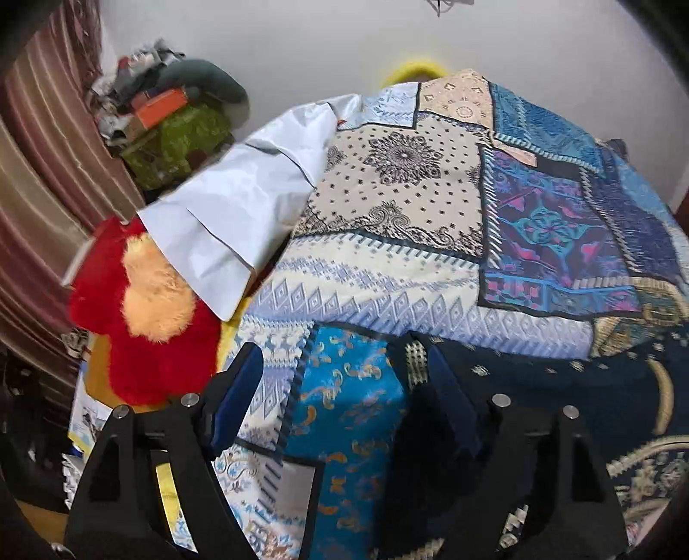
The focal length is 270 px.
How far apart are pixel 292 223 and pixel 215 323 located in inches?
6.21

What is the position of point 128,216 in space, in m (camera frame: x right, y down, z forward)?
(-1.159, -0.328, 1.034)

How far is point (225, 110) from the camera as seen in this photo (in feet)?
3.75

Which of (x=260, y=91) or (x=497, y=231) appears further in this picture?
(x=260, y=91)

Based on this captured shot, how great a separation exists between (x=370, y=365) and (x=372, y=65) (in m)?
1.23

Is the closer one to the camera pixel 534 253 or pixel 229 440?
pixel 229 440

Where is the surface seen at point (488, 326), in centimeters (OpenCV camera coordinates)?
(12.6, 4.4, 20.6)

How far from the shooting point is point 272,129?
0.46m

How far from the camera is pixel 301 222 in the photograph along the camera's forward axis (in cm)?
32.9

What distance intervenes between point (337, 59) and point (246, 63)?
0.46 meters

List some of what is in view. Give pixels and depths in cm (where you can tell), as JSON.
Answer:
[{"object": "green bag", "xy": [177, 129], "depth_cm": 84.6}, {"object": "striped curtain", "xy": [39, 172]}, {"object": "large patchwork garment", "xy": [431, 241], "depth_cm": 26.9}]

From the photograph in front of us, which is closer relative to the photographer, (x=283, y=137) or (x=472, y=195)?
(x=472, y=195)

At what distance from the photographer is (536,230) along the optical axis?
26.8cm

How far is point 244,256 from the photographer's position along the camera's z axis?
29.8cm

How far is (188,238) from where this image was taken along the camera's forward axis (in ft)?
0.94

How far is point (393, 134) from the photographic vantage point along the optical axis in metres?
0.34

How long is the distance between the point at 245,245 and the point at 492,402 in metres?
0.30

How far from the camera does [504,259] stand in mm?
250
